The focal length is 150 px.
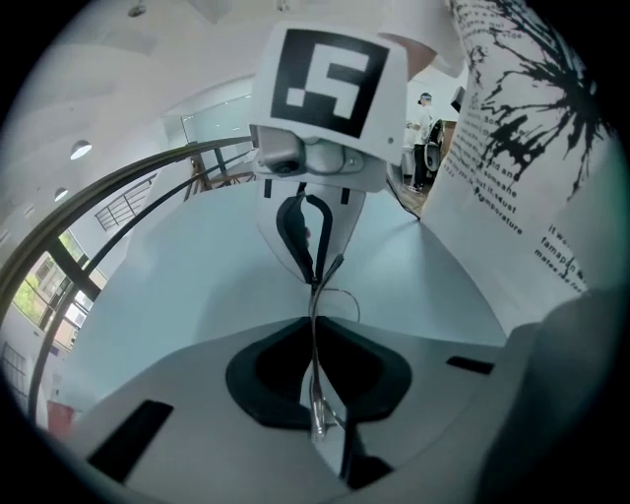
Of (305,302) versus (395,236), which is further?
(395,236)

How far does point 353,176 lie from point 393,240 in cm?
18.1

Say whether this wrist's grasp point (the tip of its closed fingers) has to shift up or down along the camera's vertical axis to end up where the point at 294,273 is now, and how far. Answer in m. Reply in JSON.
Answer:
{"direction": "up", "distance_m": 0.028}

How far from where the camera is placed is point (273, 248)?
0.462ft

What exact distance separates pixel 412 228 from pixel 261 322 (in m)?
0.308

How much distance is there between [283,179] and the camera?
11.3cm

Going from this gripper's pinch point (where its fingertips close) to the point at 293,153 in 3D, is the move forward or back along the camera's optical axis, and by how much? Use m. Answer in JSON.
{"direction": "back", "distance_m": 0.031}

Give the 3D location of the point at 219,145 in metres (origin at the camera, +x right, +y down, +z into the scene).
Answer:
(-0.920, -1.007, 1.125)

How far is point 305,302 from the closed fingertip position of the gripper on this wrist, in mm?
64

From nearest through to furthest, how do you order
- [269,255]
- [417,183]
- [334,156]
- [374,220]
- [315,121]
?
[315,121] → [334,156] → [269,255] → [374,220] → [417,183]

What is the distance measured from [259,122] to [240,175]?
109.9cm

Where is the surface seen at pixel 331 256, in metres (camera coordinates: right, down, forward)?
(0.017, 0.008, 0.139)

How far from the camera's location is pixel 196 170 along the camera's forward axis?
100.59 inches

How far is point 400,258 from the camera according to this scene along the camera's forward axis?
0.692 feet

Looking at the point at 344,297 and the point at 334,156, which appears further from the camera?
the point at 344,297

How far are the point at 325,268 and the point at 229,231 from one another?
0.860 ft

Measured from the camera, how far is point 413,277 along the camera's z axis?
7.22 inches

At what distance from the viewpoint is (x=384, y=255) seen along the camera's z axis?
0.219m

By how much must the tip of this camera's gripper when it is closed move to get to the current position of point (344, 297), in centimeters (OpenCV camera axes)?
(2.9, 0.6, 6.2)

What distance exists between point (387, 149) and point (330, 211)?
0.065 meters

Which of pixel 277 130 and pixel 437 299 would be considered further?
pixel 437 299

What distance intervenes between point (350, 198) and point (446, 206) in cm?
24.2

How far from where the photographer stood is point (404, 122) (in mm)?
62

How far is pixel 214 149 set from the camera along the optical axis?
42.66 inches

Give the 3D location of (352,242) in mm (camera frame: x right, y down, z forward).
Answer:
(66, -10, 246)

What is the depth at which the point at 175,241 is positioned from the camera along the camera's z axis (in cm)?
30.1

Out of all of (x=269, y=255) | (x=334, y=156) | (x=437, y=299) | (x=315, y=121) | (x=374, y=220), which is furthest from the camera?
(x=374, y=220)
